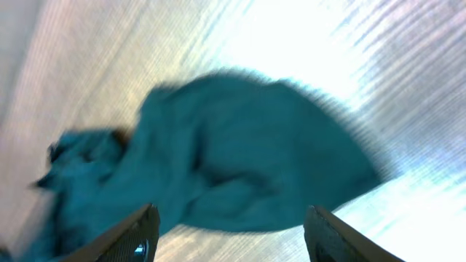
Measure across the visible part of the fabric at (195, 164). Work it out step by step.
Actual size ≈ 18.8 cm
Edges: (185, 86), (203, 227)
Size in pixels = sqrt((203 - 185)^2 + (227 - 86)^2) = 142 px
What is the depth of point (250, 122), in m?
0.270
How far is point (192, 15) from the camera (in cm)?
27.9
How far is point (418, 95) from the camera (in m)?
0.208
